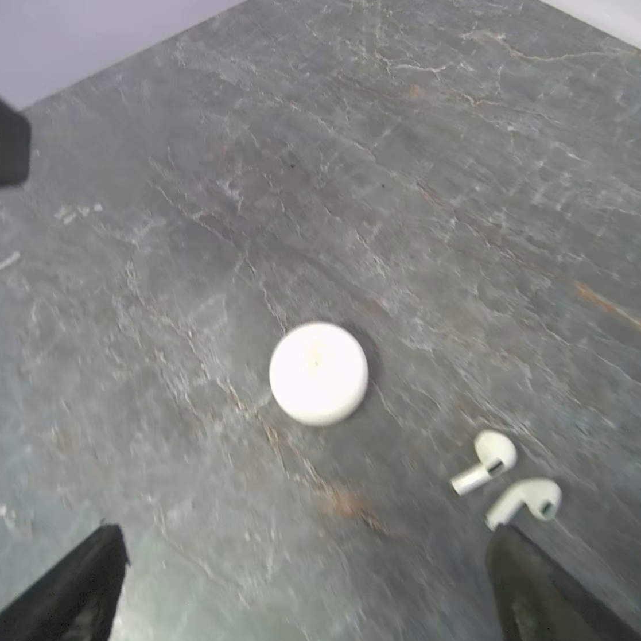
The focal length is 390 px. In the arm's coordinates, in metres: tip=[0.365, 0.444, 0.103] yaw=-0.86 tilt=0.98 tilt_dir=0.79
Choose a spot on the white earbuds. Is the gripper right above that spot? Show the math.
White earbuds: pixel (538, 492)
Going straight down, the gripper lands at: (326, 550)
Gap right in the picture ≈ 0.094 m
Gap up in the picture ≈ 0.020 m
Picture right, in the arm's axes = (cos(yaw), sin(yaw)) = (cos(-0.86), sin(-0.86)) = (0.652, -0.758)
Picture up, in the arm's axes = (-sin(yaw), cos(yaw)) = (0.758, 0.652)
Move = gap right * picture right + gap up * picture up = 0.094 * (0.652, -0.758) + 0.020 * (0.758, 0.652) = (0.076, -0.058) m
New position = tip + move = (0.365, 0.444) + (0.076, -0.058) = (0.441, 0.386) m
Distance to move = sqrt(0.076^2 + (-0.058)^2) = 0.096 m
Lined up (within 0.02 m)? 0.096 >= 0.02, so no
